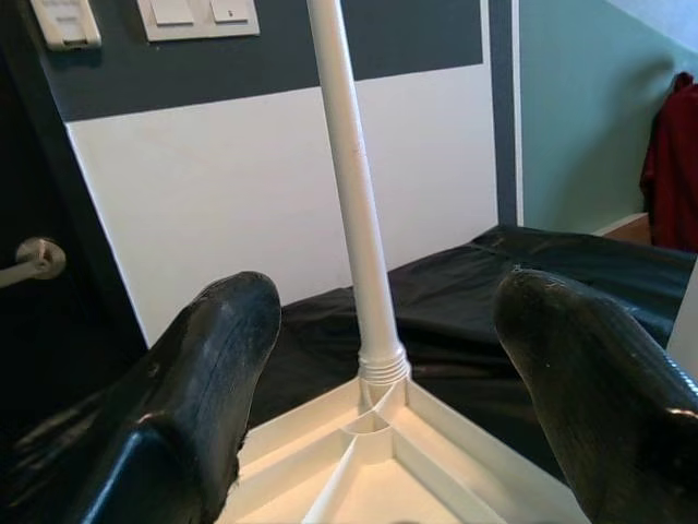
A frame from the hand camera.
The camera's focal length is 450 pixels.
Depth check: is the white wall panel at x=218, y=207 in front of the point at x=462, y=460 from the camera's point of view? no
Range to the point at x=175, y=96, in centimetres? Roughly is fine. 58 centimetres
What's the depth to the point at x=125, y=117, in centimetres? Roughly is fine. 55 centimetres
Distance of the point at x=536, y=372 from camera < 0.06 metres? no
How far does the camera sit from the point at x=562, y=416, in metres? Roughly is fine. 0.07 metres
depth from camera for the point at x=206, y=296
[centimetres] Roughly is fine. 8 centimetres
